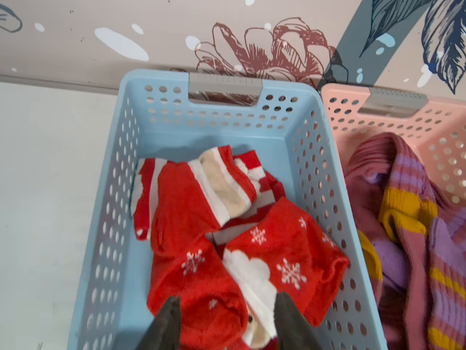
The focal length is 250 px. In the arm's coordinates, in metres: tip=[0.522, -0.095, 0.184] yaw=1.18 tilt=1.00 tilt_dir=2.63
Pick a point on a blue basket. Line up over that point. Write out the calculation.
Blue basket: at (164, 126)
Going straight down, the gripper lands at: (197, 309)
Offset right in the image ≈ -0.050 m
Offset up in the image ≈ 0.187 m
Image right, in the arm's axes = (cos(yaw), sin(yaw)) = (cos(1.18), sin(1.18)) = (0.381, 0.925)
Image up, in the arm's axes = (-sin(yaw), cos(yaw)) = (-0.925, 0.381)
Move = offset right · image right + offset up · image up = -0.050 · (0.381, 0.925) + 0.187 · (-0.925, 0.381) = (-0.192, 0.025) m
Goal = tip + move = (0.522, -0.095) + (-0.192, 0.025) = (0.330, -0.070) m
Distance to move = √((-0.192)² + 0.025²) = 0.194 m
Already lined up (within 0.02 m)? 0.194 ≥ 0.02, so no
